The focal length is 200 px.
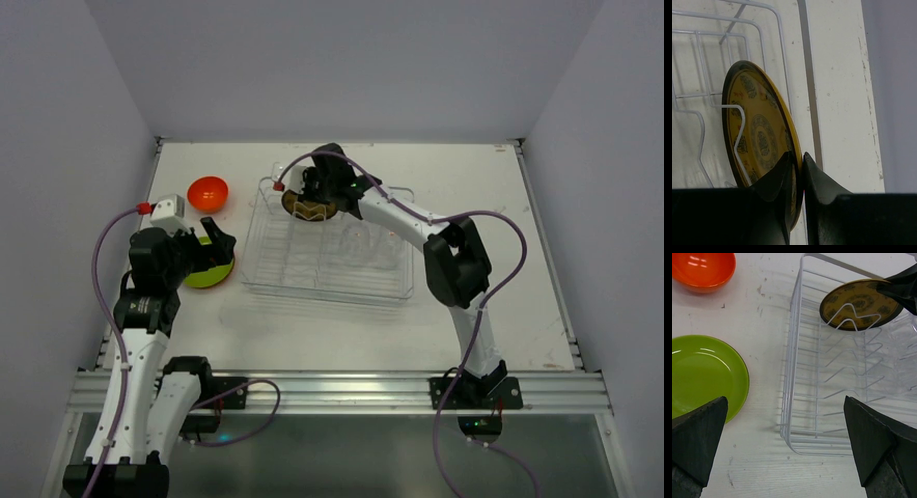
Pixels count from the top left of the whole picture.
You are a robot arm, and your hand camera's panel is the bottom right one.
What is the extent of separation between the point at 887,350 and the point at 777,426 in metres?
0.32

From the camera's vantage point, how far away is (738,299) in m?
0.38

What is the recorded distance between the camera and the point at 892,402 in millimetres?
443

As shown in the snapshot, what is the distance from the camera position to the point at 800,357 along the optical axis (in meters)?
0.39

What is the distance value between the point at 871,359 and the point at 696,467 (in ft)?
1.40

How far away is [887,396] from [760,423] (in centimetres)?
28.7

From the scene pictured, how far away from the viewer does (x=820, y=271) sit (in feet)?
1.52

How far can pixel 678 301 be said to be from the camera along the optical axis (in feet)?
1.11

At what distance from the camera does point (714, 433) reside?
0.12 m

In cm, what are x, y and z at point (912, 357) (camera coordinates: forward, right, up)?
(39.5, 23.6, 3.6)

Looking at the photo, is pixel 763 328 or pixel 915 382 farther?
pixel 915 382

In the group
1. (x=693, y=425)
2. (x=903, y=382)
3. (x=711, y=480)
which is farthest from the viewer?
(x=903, y=382)

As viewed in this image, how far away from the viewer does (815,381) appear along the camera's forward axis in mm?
390

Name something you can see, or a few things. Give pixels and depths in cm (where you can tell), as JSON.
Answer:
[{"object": "lime green plate", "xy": [692, 378], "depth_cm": 30.7}, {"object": "yellow-brown patterned plate", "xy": [858, 303], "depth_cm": 36.0}, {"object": "clear dish rack", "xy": [797, 380]}, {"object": "orange bowl", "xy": [697, 268], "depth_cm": 33.9}]

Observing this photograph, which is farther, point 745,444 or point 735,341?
point 735,341

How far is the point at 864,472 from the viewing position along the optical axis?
10.6 cm

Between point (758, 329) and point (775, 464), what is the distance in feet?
0.79

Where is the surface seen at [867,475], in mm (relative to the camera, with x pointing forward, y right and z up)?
(102, 38, -52)
